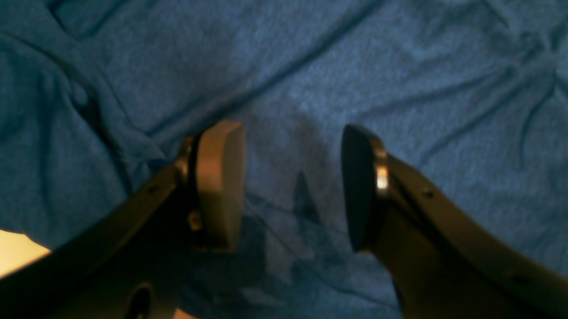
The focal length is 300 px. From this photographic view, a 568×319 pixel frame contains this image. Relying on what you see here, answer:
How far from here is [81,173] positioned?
184 millimetres

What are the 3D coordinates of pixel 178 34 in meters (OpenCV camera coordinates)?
(-0.067, -0.080, 0.192)

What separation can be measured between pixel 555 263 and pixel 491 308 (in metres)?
0.213

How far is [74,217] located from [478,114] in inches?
10.64

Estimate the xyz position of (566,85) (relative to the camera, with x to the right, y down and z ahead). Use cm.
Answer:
(19.1, -5.0, 19.6)

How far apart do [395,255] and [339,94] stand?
0.131 m

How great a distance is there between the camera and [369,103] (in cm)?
19.5

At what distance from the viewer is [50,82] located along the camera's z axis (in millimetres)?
182

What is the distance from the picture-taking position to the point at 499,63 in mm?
196

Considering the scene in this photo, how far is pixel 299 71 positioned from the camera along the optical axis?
0.634ft

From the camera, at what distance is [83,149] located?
0.184 meters

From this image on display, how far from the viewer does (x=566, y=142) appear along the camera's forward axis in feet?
0.644

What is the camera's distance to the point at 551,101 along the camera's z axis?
0.196m

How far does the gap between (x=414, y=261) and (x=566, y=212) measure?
20.2 centimetres

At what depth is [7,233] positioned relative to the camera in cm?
19.0

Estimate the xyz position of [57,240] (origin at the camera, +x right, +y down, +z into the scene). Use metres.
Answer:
(-0.144, 0.052, 0.187)

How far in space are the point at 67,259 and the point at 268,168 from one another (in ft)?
0.459

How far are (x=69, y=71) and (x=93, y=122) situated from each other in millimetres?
36
